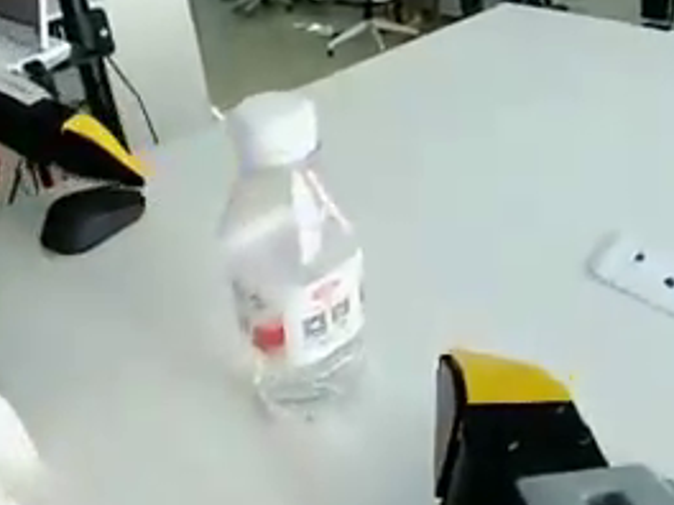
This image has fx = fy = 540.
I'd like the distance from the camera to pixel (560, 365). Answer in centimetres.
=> 29.7 cm
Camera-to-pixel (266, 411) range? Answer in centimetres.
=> 29.3 cm
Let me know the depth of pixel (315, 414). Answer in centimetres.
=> 28.4 cm
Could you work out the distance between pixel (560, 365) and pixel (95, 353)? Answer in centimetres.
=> 28.9 cm
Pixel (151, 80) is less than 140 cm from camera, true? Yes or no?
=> no
